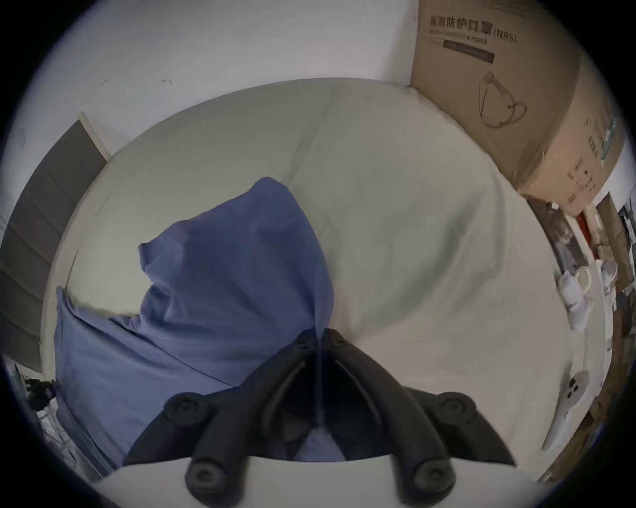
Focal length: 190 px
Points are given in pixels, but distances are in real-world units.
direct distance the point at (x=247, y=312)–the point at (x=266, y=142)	9 inches
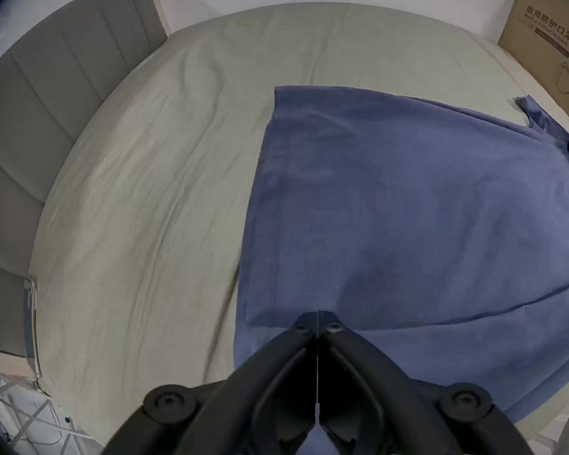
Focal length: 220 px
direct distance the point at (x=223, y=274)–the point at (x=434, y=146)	9 inches
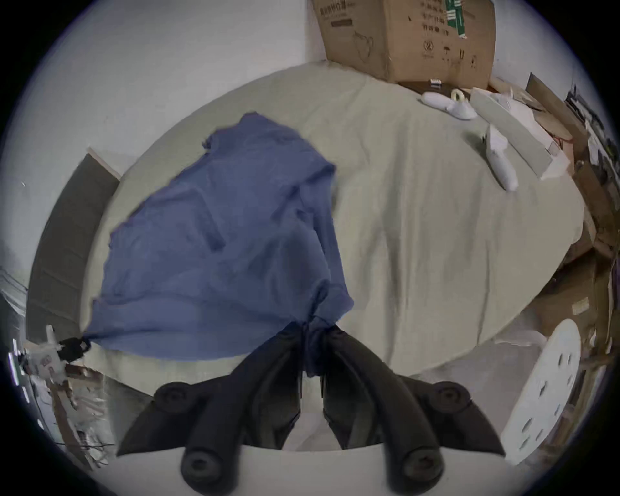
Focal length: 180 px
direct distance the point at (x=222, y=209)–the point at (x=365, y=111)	13 inches
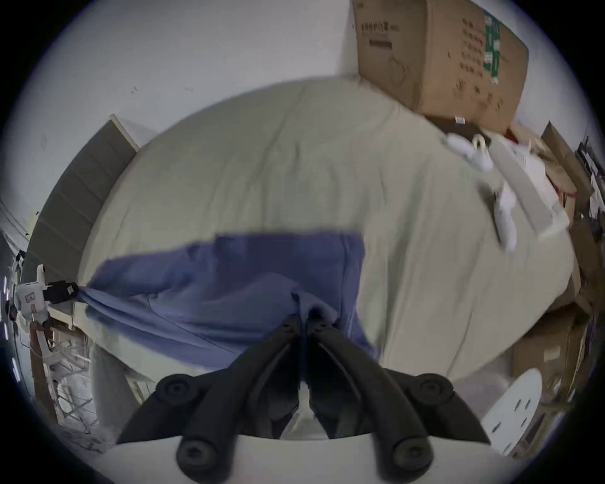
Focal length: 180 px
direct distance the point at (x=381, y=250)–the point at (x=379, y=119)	14 inches
